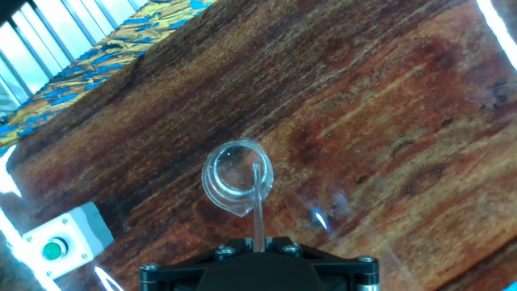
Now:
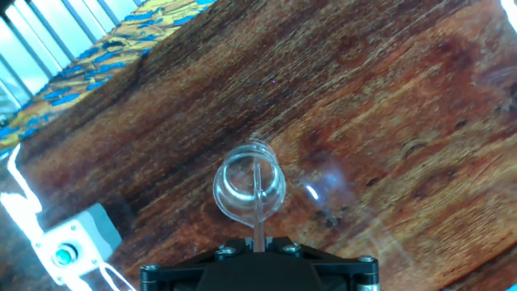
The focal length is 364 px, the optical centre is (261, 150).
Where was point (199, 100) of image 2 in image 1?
[192, 99]
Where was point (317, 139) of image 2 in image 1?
[306, 137]
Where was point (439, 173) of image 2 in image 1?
[427, 170]
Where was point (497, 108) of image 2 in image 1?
[481, 106]
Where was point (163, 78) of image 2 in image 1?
[158, 78]
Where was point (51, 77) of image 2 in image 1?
[51, 77]
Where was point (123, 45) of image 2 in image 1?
[121, 47]
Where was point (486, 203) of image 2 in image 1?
[477, 200]
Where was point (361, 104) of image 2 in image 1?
[348, 103]
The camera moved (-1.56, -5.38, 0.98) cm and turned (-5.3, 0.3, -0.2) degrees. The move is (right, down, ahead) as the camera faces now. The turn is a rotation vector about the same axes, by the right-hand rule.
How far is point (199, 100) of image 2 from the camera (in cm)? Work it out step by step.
Match in image 1: (192, 99)
Lens distortion: small
With the camera's turn undone = (192, 99) rotated by (5.3, -0.3, 0.2) degrees = (189, 64)
Parallax in y = 64 - 100 = -36 px
Pixels from centre = 64 - 150 = -86 px
Depth = (focal length × move down - pixels from centre × move ahead) / parallax = (364 × (-5.38) - (-86) × 0.98) / (-36) = (-1958.32 - (-84.28)) / (-36) = -1874.04 / (-36) = 52.1 cm
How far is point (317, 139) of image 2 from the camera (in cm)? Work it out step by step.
Match in image 1: (306, 137)
Lens distortion: small
With the camera's turn undone = (306, 137) rotated by (5.3, -0.3, 0.2) degrees = (305, 103)
Parallax in y = 103 - 139 = -36 px
Pixels from centre = 103 - 150 = -47 px
Depth = (focal length × move down - pixels from centre × move ahead) / parallax = (364 × (-5.38) - (-47) × 0.98) / (-36) = (-1958.32 - (-46.06)) / (-36) = -1912.26 / (-36) = 53.1 cm
